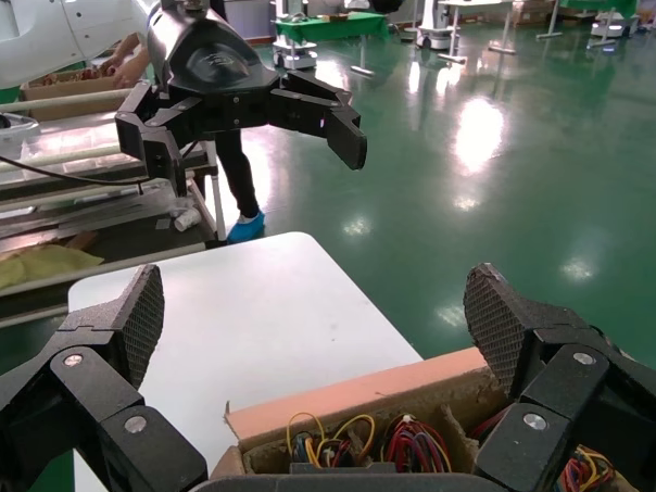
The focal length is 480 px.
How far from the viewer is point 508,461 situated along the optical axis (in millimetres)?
74

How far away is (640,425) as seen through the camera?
9.7cm

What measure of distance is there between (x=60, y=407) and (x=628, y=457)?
0.379ft

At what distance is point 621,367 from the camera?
0.337 feet

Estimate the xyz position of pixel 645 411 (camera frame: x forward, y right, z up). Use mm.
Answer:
(98, 62, -32)

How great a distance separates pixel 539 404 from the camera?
8.8cm

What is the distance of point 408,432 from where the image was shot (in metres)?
0.409

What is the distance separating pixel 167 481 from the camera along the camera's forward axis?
6.8 centimetres

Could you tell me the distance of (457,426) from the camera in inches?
17.41

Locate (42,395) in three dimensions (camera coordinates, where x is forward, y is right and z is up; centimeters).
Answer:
(9.0, -5.8, -3.0)

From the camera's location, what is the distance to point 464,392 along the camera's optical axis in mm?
464

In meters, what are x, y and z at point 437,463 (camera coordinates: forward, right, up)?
(0.401, 0.090, -0.181)

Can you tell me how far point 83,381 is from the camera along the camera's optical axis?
0.289 feet
